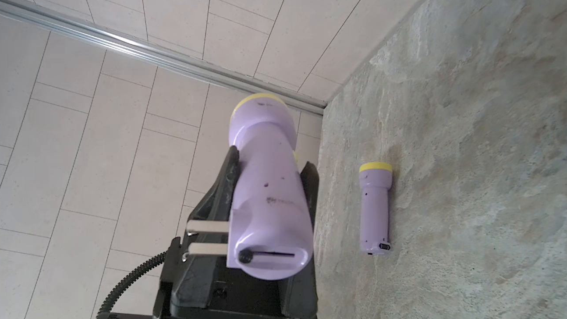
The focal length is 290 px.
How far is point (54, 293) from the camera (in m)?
0.606
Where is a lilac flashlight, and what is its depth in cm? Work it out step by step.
Location: (375, 171)
Endpoints: (375, 162), (375, 254)
Size in the image = 254 - 162 = 92 px
Actual size ≈ 12.4 cm
Distance from the camera = focal length · actual size / size in the image = 290 · 12.4 / 92 = 39.1 cm
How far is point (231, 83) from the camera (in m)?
0.752
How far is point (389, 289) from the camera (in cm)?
40.4
